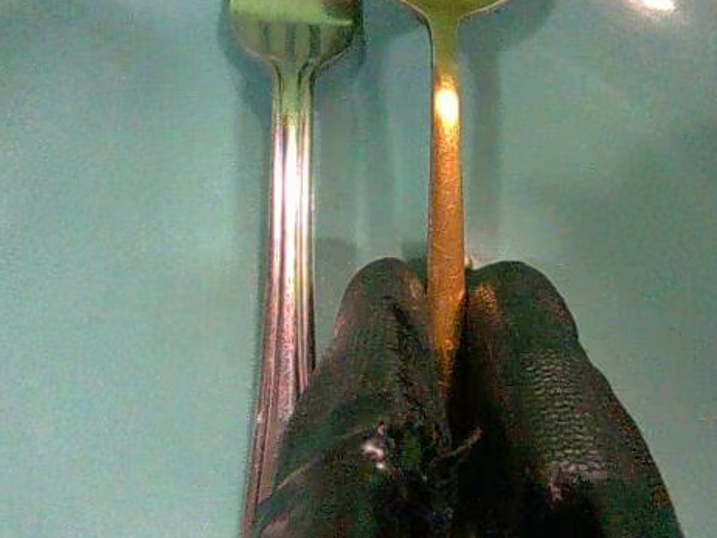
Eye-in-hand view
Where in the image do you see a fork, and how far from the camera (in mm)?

(289, 50), 112 millimetres

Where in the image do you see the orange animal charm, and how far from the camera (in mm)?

no orange animal charm in this image

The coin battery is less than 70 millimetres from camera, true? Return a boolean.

not found

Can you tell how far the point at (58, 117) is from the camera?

112 millimetres

